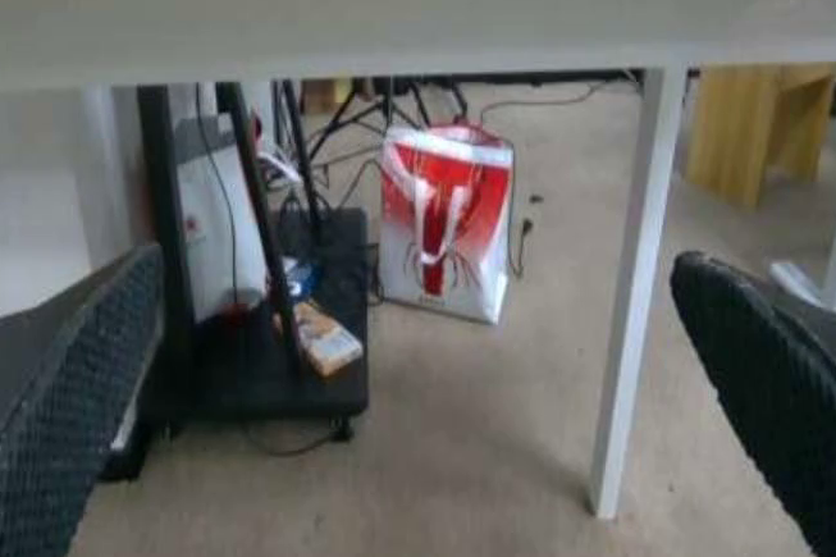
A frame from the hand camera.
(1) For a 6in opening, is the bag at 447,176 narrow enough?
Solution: No
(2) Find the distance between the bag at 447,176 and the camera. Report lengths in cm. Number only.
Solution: 130.8
